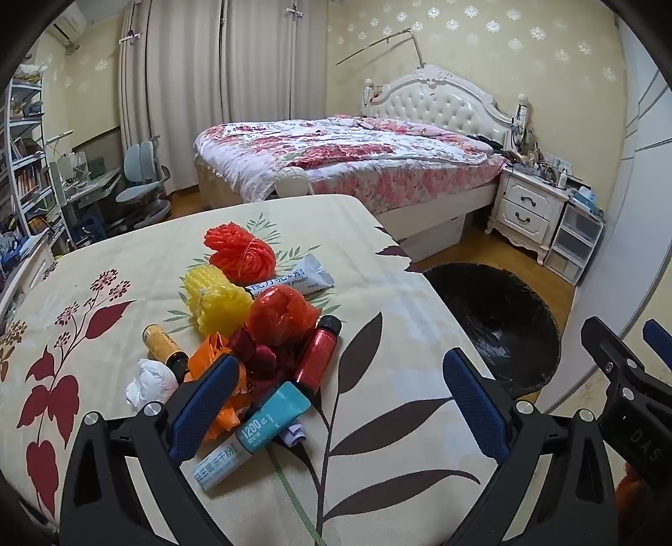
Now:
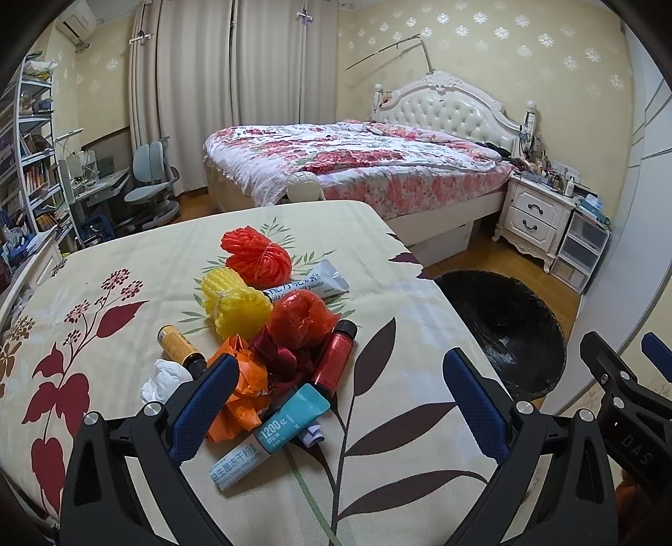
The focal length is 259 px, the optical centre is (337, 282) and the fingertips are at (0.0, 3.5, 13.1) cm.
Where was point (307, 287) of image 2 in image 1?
[290, 282]
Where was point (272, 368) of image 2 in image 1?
[251, 366]
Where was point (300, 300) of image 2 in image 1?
[278, 296]
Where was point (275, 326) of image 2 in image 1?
[253, 324]
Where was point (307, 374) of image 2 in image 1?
[287, 372]
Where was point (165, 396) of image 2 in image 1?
[150, 396]
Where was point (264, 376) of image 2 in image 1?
[243, 374]
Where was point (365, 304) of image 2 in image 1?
[350, 299]
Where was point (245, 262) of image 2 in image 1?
[228, 259]
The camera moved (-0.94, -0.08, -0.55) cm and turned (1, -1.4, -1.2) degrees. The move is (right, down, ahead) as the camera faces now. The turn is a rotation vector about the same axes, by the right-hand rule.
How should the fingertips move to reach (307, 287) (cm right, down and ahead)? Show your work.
In image 1: (290, 282)
Lens distortion: small
Corrected for the turn = (290, 282) rotated by (-1, 1.4, 1.2) degrees = (296, 286)
Disparity in x = 296 - 307 = -11 px
Pixels from centre = 296 - 337 = -41 px
Depth = (focal length * move right - pixels from centre * move ahead) / disparity = (259 * (-0.94) - (-41) * (-0.55)) / (-11) = (-243.46 - 22.55) / (-11) = -266.01 / (-11) = 24.2 cm
Right of the camera = (x - centre x) * depth / focal length = (307 - 337) * 24.2 / 259 = -2.8 cm
Down from the camera = (y - centre y) * depth / focal length = (287 - 282) * 24.2 / 259 = 0.5 cm
Offset = (right, down, depth) - fingertips = (-2.8, 0.5, 24.2) - (0.0, 3.5, 13.1) = (-2.8, -3.0, 11.1) cm
Would closing now pinch that exact spot? no
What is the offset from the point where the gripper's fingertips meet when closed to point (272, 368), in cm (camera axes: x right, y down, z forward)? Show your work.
In image 1: (251, 366)
Lens distortion: too large to triangulate
Estimated depth ~ 15.0 cm
Right of the camera ~ -4.0 cm
Down from the camera ~ 5.3 cm
Offset = (right, down, depth) - fingertips = (-4.0, 5.3, 15.0) - (0.0, 3.5, 13.1) = (-4.0, 1.8, 1.9) cm
Would closing now pinch that exact spot? no
